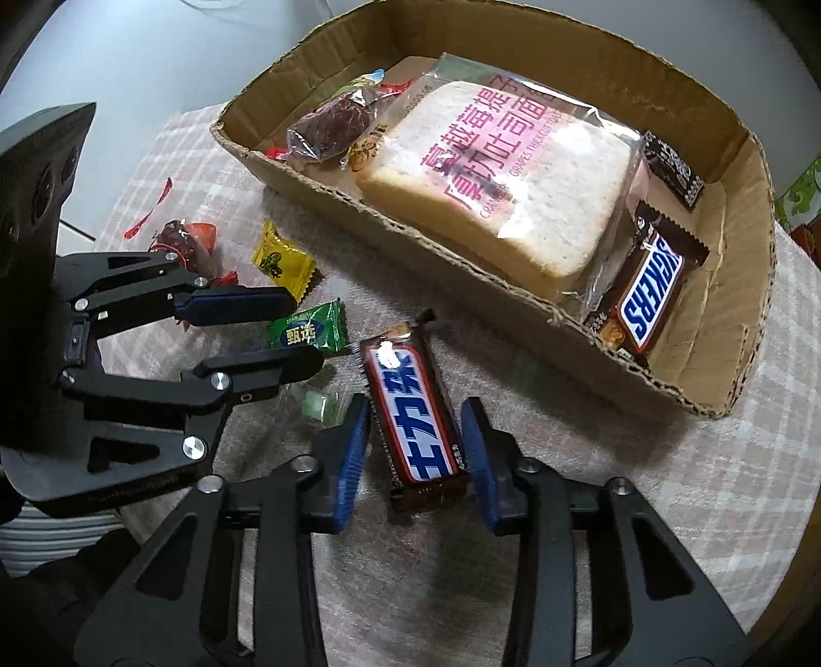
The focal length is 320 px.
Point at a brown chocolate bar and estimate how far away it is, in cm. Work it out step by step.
Location: (414, 420)
Edge pixels: (378, 424), (449, 408)
Apparent size = √((449 - 378)² + (424 - 408)²) = 73 px
Actual size ≈ 2.6 cm
Distance from the camera = focal length · actual size / apparent size = 320 · 2.6 / 73 = 11.4 cm
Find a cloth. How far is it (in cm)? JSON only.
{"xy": [426, 591], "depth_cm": 10.6}
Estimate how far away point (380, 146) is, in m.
0.117
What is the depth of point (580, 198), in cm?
9.6
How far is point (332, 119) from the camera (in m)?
0.134
